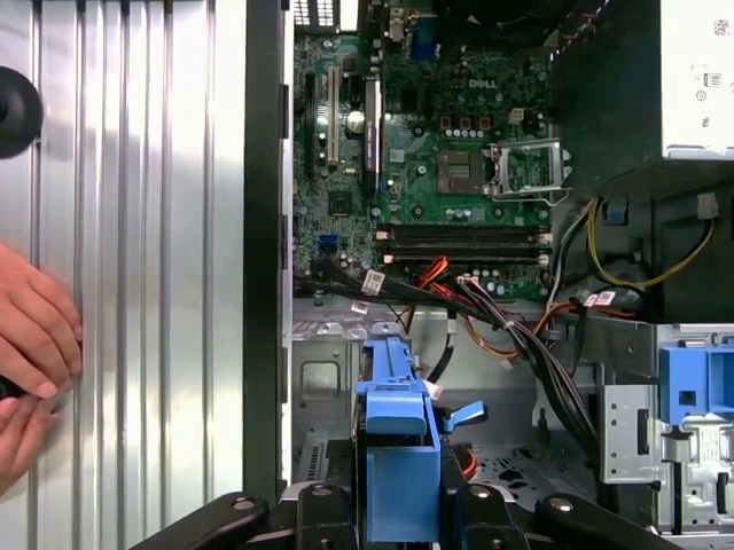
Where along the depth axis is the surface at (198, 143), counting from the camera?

42.4 centimeters

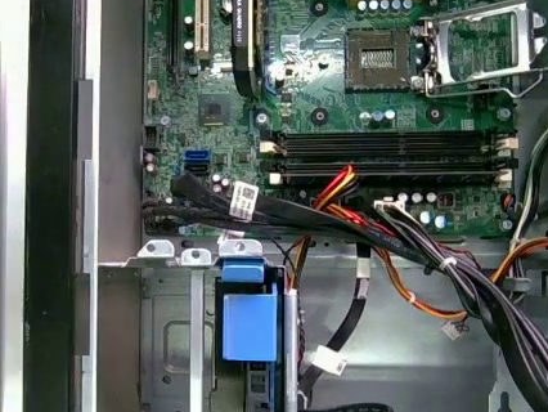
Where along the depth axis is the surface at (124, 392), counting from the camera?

29.6 centimeters

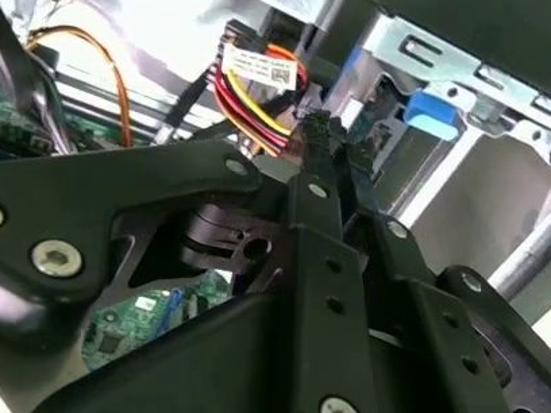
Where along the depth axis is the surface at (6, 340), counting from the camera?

6.8 centimeters

